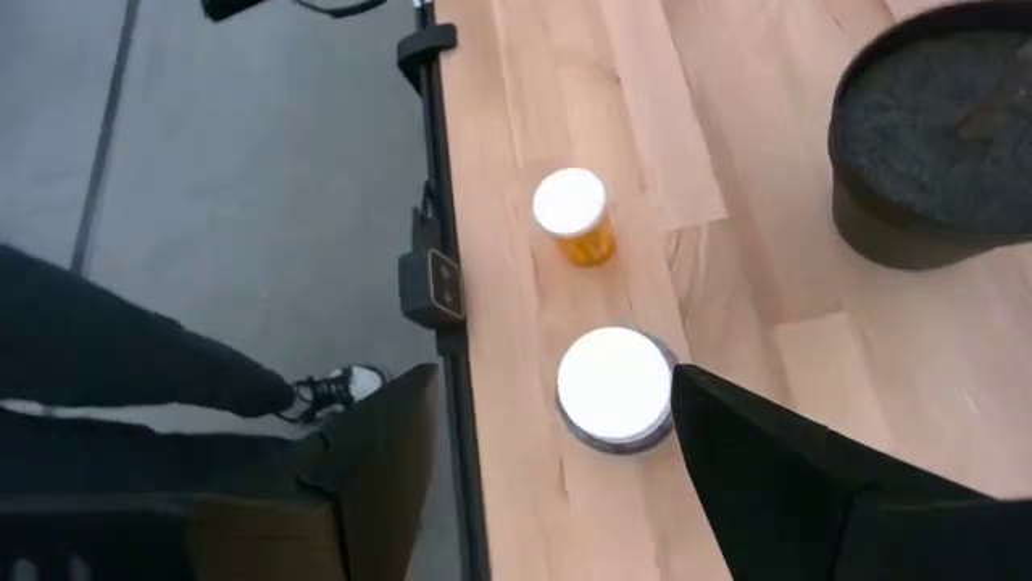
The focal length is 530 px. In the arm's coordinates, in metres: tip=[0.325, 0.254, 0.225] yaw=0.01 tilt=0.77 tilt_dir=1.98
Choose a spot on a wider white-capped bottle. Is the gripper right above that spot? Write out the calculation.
Wider white-capped bottle: pixel (613, 388)
Spot straight below the gripper: (644, 430)
Offset right in the picture ≈ -0.012 m
Offset up in the picture ≈ 0.018 m
Picture right, in the arm's axes = (cos(yaw), sin(yaw)) = (cos(0.01), sin(0.01)) = (1.000, 0.010)
Picture up, in the arm's axes = (-sin(yaw), cos(yaw)) = (-0.010, 1.000)
Move = offset right × picture right + offset up × picture up = -0.012 × (1.000, 0.010) + 0.018 × (-0.010, 1.000) = (-0.012, 0.018) m
Goal = tip + move = (0.325, 0.254) + (-0.012, 0.018) = (0.313, 0.272) m
Distance to move = √((-0.012)² + 0.018²) = 0.022 m
Lined up (within 0.02 m)? 0.022 ≥ 0.02, so no
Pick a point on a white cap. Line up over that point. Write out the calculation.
White cap: pixel (573, 213)
Spot straight below the gripper: (644, 430)
Offset right in the picture ≈ -0.039 m
Offset up in the picture ≈ 0.131 m
Picture right, in the arm's axes = (cos(yaw), sin(yaw)) = (cos(0.01), sin(0.01)) = (1.000, 0.010)
Picture up, in the arm's axes = (-sin(yaw), cos(yaw)) = (-0.010, 1.000)
Move = offset right × picture right + offset up × picture up = -0.039 × (1.000, 0.010) + 0.131 × (-0.010, 1.000) = (-0.040, 0.131) m
Goal = tip + move = (0.325, 0.254) + (-0.040, 0.131) = (0.285, 0.385) m
Distance to move = √((-0.040)² + 0.131²) = 0.137 m
Lined up before moving (within 0.02 m)? 0.137 ≥ 0.02, so no
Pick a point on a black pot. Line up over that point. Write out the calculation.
Black pot: pixel (936, 147)
Spot straight below the gripper: (644, 430)
Offset right in the picture ≈ 0.140 m
Offset up in the picture ≈ 0.128 m
Picture right, in the arm's axes = (cos(yaw), sin(yaw)) = (cos(0.01), sin(0.01)) = (1.000, 0.010)
Picture up, in the arm's axes = (-sin(yaw), cos(yaw)) = (-0.010, 1.000)
Move = offset right × picture right + offset up × picture up = 0.140 × (1.000, 0.010) + 0.128 × (-0.010, 1.000) = (0.139, 0.129) m
Goal = tip + move = (0.325, 0.254) + (0.139, 0.129) = (0.464, 0.383) m
Distance to move = √(0.139² + 0.129²) = 0.190 m
Lined up before moving (within 0.02 m)? 0.190 ≥ 0.02, so no
